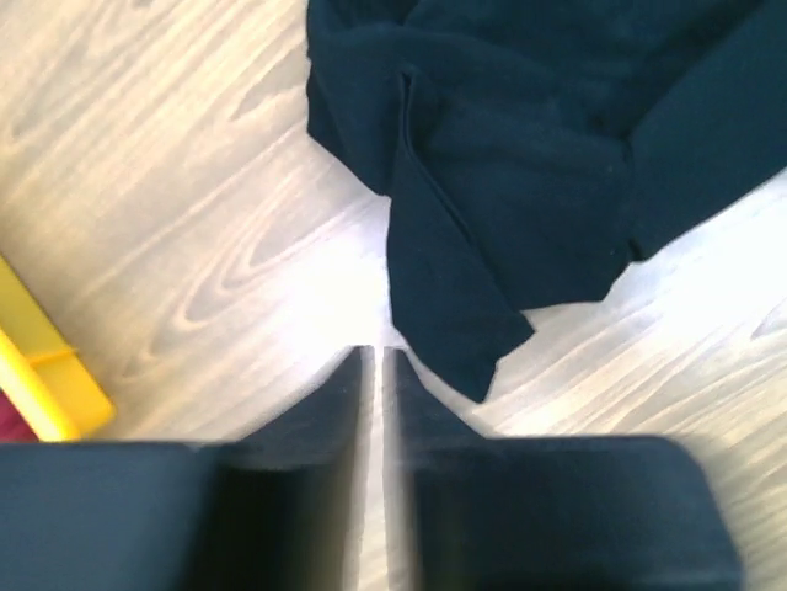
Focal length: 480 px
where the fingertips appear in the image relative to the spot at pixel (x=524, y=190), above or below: Below.
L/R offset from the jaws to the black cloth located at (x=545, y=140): 77 mm to the right.
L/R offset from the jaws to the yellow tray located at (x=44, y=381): 201 mm to the left.
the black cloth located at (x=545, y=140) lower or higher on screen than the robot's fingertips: Higher.
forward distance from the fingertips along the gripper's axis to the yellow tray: 59 mm.
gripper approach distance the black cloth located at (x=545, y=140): 123 mm.
